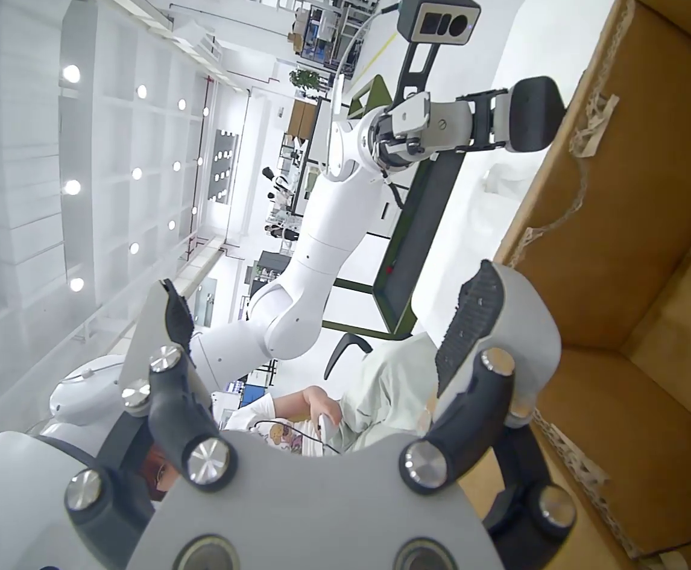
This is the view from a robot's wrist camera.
What's the depth to the point at x=29, y=359? Use a full sentence.
Answer:
From where the picture was taken, the point at x=29, y=359 is about 3.84 metres away.
What distance is there between the point at x=485, y=20 and the point at x=328, y=19? Use a full sentence.
Answer:
The 3D distance between the point at x=485, y=20 and the point at x=328, y=19 comes to 3.91 metres.
Which sits in front relative to the camera, the point at x=328, y=19 or the point at x=225, y=184? Use a full sentence.
Answer:
Of the point at x=328, y=19 and the point at x=225, y=184, the camera is closer to the point at x=328, y=19.
The point at x=485, y=20 — depth? Use a full sentence.
Answer:
The point at x=485, y=20 is at a depth of 1.54 metres.
Depth check: is the point at x=18, y=230 in front of the point at x=217, y=375 from the camera's point of view?
Answer:
nope
